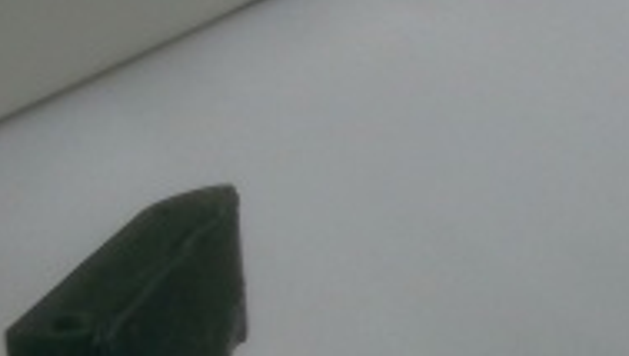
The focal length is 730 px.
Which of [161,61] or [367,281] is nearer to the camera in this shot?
[367,281]

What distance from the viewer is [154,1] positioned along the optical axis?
0.386 metres

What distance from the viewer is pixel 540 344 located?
22.0 cm

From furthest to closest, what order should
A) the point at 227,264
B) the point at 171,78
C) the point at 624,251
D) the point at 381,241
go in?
the point at 171,78 > the point at 381,241 > the point at 624,251 > the point at 227,264

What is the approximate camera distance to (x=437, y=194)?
0.279 metres

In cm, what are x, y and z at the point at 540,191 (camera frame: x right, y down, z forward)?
(8.7, 0.5, 26.8)

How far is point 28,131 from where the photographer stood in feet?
1.218

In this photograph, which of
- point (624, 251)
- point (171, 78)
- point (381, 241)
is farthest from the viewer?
point (171, 78)

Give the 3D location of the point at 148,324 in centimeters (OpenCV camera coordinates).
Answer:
(-1.6, 1.4, 7.5)

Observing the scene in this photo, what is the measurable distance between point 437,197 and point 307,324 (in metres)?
0.071

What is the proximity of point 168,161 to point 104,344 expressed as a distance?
0.881ft

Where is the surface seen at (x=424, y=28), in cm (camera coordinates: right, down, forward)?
(5.7, -7.7, 37.0)

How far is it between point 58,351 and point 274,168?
0.244 metres

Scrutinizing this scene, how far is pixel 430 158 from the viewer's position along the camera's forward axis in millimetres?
294

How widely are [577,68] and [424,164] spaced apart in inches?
3.59

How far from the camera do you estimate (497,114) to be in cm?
30.4

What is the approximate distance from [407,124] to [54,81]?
7.05 inches

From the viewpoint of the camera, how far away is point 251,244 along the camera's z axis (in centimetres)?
28.3

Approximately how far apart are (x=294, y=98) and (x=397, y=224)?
101mm

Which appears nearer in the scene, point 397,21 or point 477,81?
point 477,81

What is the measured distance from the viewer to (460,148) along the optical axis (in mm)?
294

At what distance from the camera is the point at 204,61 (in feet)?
1.272

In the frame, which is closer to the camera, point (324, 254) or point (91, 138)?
point (324, 254)
